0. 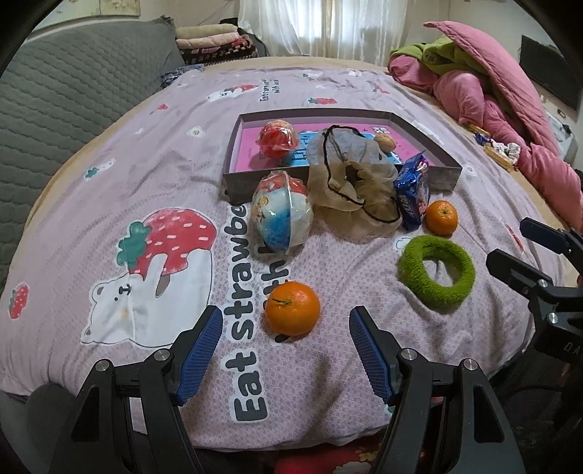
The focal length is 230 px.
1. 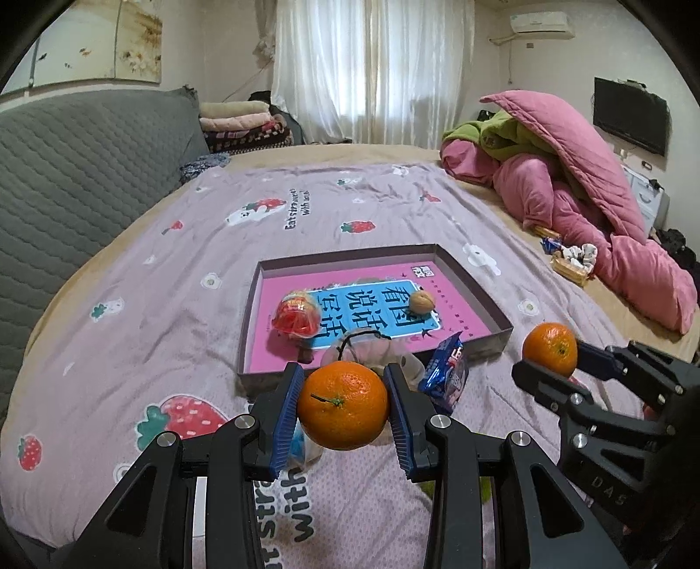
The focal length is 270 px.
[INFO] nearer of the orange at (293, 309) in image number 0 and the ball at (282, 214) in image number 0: orange
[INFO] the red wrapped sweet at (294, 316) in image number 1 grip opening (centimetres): 5.0
